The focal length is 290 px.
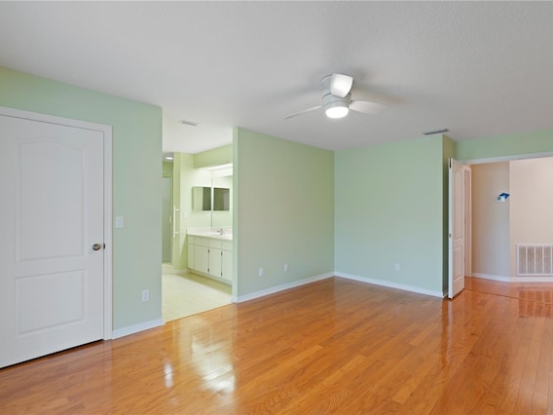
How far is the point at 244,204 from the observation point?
13.8ft

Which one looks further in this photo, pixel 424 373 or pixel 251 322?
pixel 251 322

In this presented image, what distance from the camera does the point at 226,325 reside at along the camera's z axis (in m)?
3.33

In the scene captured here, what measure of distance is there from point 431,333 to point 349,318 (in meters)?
0.92

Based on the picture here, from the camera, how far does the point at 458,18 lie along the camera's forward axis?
1.67 metres

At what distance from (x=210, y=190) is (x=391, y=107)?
169 inches

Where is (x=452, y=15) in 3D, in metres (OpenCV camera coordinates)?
(1.03, -1.13, 1.64)

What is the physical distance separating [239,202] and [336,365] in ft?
8.01

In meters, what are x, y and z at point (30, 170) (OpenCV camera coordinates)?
(-2.12, -0.32, 2.59)

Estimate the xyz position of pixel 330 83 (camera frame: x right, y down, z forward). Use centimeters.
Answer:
(45, -103, 237)

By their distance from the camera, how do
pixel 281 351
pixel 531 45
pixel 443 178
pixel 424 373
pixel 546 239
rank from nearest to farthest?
pixel 531 45, pixel 424 373, pixel 281 351, pixel 443 178, pixel 546 239

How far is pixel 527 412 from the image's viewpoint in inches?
72.1

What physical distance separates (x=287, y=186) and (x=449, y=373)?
3.30 m

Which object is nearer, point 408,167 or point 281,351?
point 281,351

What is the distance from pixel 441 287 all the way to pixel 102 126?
489cm

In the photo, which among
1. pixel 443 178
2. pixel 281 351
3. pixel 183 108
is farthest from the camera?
pixel 443 178

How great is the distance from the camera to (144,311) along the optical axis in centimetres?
326

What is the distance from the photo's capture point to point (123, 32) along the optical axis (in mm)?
1917

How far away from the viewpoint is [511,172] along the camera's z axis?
527 cm

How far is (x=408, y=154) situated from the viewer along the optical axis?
461 centimetres

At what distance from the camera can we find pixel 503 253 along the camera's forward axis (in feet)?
17.3

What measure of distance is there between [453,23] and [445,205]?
10.5 ft
